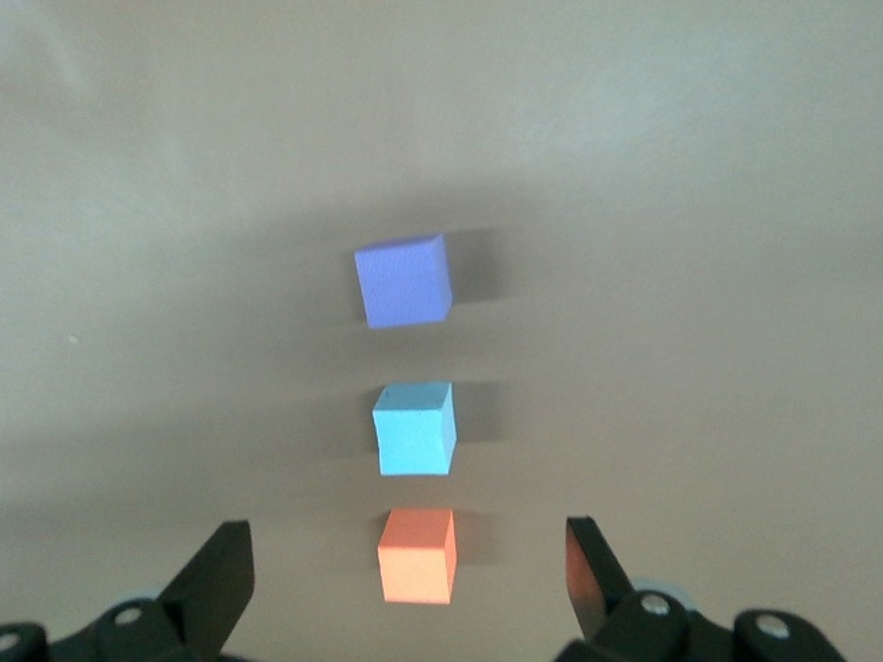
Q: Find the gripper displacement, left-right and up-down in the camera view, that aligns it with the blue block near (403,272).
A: Needs 1.8 centimeters left and 7.7 centimeters up to point at the blue block near (403,272).
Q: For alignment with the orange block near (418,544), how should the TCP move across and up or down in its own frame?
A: To center the orange block near (418,544) on the tool axis, the gripper moves 1.0 centimeters left and 17.1 centimeters down.
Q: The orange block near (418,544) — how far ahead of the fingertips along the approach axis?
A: 30.9 centimeters forward.
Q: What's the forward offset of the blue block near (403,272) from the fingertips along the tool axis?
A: 25.4 centimeters.
